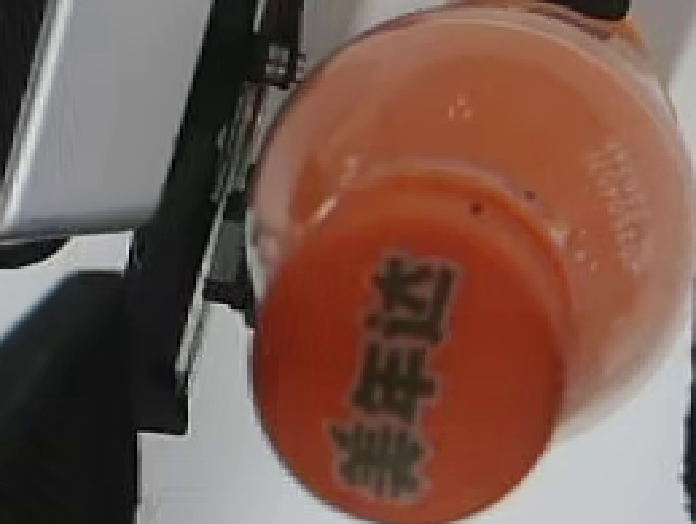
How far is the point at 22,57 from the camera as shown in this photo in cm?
19.0

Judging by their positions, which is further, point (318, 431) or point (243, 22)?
point (243, 22)

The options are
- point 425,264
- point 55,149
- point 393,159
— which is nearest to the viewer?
point 425,264

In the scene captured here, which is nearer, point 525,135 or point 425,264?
point 425,264

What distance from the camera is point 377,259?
0.392ft

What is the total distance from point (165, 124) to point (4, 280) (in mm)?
205

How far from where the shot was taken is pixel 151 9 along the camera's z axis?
191 mm

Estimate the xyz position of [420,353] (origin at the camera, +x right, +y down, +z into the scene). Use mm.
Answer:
(7, 8, 120)

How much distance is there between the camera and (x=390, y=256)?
0.119 m

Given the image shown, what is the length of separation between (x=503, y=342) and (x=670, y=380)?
25.4 centimetres

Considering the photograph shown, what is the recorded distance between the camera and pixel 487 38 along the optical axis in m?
0.166

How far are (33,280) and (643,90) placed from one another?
0.249 meters

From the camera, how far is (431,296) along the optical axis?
119 millimetres

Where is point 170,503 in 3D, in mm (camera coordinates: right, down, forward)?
(-51, 69, 398)

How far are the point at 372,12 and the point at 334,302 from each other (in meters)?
0.237

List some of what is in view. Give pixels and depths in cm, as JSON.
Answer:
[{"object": "cap", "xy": [412, 385], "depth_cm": 12.0}]

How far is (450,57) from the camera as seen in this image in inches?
6.41

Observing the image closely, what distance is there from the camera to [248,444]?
0.388 meters
